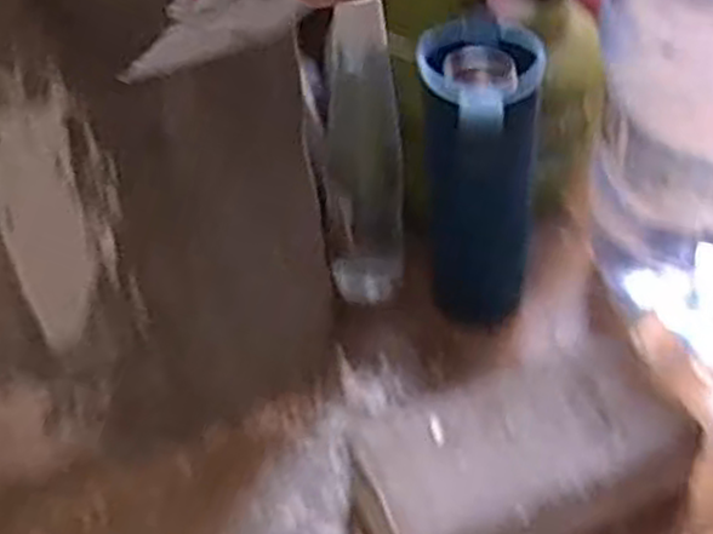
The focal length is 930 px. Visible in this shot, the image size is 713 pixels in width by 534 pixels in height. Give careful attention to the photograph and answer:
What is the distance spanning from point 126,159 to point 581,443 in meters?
0.325

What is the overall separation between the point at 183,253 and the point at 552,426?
259mm

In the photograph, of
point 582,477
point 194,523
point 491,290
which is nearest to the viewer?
point 582,477

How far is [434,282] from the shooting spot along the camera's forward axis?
0.776 m

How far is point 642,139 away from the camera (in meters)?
0.620

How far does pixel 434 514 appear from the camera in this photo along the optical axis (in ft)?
1.833

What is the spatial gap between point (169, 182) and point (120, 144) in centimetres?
4.1

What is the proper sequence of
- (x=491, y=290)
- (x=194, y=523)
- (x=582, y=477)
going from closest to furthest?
1. (x=582, y=477)
2. (x=194, y=523)
3. (x=491, y=290)

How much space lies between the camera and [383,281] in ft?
2.551

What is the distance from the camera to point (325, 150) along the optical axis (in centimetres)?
72.1

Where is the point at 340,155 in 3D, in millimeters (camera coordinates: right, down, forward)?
(-11, -88, 724)

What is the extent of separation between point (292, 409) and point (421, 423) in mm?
129

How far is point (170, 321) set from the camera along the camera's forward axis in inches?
24.94

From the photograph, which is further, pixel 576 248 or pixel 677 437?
pixel 576 248

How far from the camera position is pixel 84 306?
59.8 cm

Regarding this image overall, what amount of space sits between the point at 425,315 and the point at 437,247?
2.41 inches

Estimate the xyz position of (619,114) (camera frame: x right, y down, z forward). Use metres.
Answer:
(0.188, -0.109, 0.638)

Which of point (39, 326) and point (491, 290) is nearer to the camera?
point (39, 326)

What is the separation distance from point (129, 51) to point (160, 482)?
1.014ft

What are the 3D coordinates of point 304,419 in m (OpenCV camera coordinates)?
(-0.034, 0.108, 0.699)

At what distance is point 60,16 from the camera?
18.58 inches

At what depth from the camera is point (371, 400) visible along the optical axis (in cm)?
70.5
